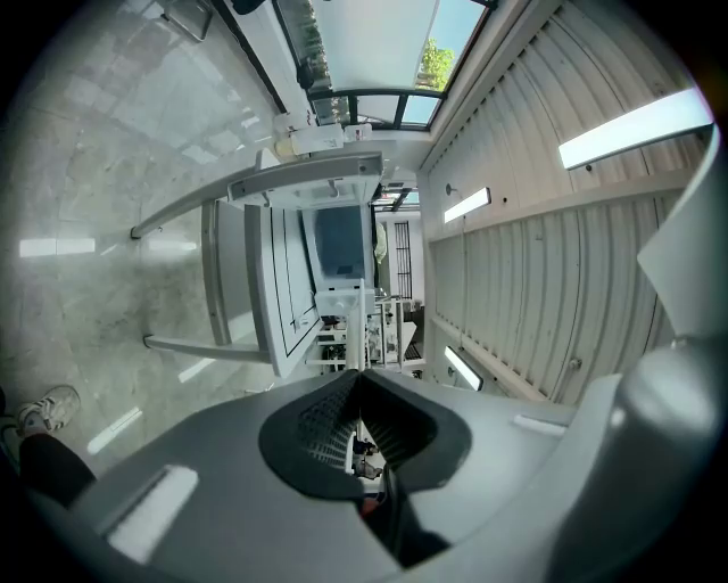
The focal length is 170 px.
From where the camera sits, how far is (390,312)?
13.941ft

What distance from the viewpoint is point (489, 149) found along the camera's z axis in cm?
163.2

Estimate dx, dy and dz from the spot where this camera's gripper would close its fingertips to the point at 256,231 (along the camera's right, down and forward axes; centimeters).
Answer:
(-23.7, -18.1, 22.2)

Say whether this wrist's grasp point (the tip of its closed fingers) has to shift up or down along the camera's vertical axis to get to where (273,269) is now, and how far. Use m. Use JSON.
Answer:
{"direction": "up", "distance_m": 0.103}

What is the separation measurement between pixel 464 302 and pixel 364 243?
3018 mm

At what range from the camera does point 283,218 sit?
0.44 m

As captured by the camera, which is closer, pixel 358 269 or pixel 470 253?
pixel 358 269

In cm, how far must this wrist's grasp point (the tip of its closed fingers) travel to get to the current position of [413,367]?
499.5

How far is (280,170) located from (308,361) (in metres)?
2.86

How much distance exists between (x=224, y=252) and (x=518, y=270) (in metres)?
2.61

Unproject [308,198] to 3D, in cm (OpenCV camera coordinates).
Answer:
(-12.9, -22.5, 38.4)

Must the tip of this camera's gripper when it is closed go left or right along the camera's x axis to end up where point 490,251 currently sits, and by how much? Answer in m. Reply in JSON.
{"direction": "right", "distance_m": 1.866}

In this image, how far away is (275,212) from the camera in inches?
15.38

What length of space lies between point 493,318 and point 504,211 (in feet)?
4.92

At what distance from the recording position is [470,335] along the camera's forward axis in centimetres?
277.4

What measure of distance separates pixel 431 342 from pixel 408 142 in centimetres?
467.0

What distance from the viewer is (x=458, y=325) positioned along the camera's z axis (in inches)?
122.67

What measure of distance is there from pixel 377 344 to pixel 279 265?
4.15 metres

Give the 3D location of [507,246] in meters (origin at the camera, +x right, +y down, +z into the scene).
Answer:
(1.871, -0.556, 1.773)

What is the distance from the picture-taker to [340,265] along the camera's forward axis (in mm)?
647

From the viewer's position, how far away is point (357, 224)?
1.887 ft

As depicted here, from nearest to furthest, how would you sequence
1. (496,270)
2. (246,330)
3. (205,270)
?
(205,270)
(246,330)
(496,270)

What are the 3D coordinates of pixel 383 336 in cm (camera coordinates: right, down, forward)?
(55.0, 114.6, 411.7)

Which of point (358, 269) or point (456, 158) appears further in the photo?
point (456, 158)

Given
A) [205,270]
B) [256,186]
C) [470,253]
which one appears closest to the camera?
[256,186]

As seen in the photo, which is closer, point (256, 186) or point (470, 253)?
point (256, 186)

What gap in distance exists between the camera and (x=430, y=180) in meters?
3.73
